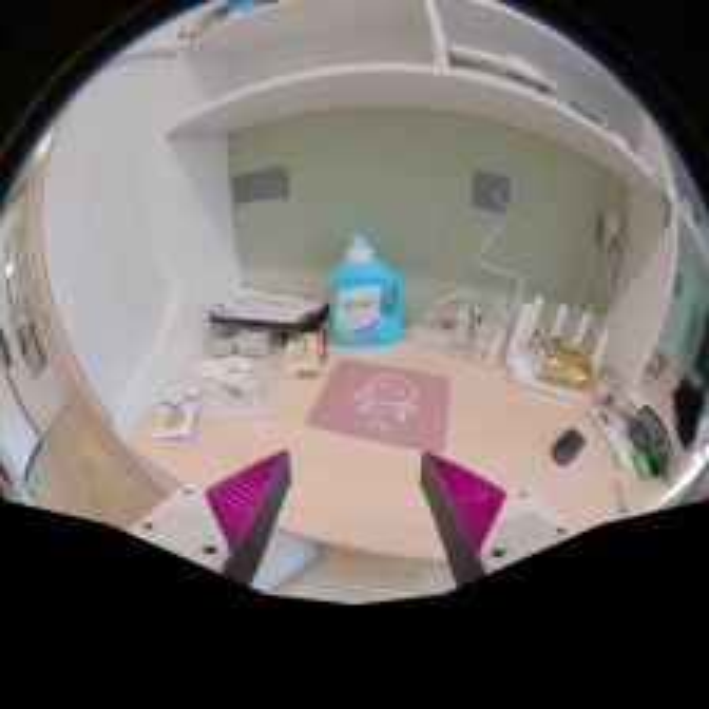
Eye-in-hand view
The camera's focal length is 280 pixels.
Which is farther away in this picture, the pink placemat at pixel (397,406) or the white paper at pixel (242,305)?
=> The white paper.
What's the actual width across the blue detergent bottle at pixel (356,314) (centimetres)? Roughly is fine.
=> ~17 cm.
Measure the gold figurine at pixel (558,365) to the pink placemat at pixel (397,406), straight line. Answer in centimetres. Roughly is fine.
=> ~40 cm.
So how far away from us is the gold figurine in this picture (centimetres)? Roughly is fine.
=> ~52 cm.
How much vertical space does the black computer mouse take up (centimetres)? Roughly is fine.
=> ~3 cm.
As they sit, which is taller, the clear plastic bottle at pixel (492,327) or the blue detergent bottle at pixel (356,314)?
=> The blue detergent bottle.
